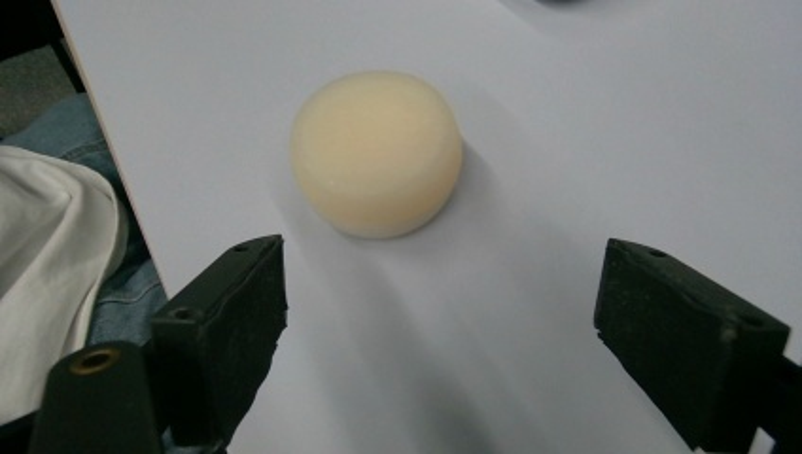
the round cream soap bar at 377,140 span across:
63 mm
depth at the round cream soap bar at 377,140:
147 mm
